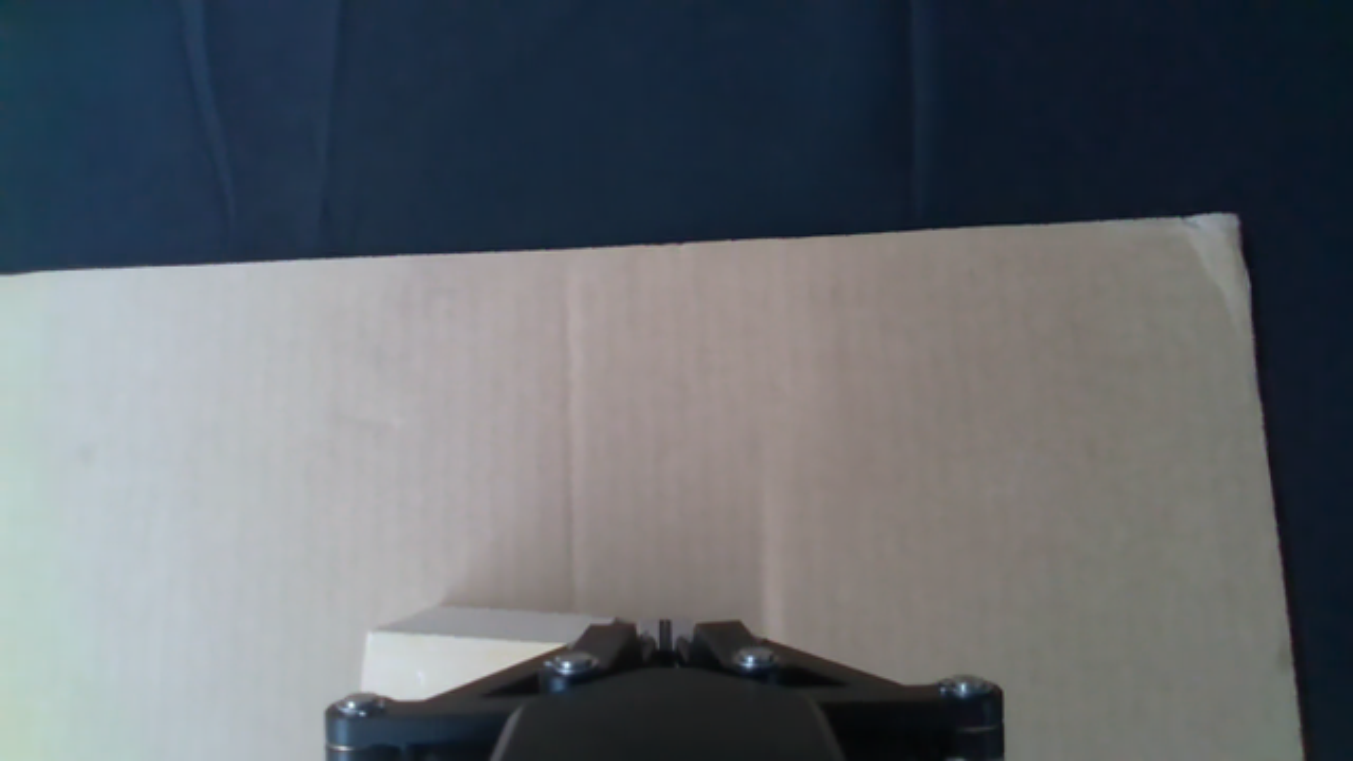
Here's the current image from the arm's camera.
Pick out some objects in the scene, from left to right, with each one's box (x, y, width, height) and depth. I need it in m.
- brown cardboard sheet: [0, 216, 1300, 545], 0.299 m
- dark blue cloth: [0, 0, 1353, 761], 0.330 m

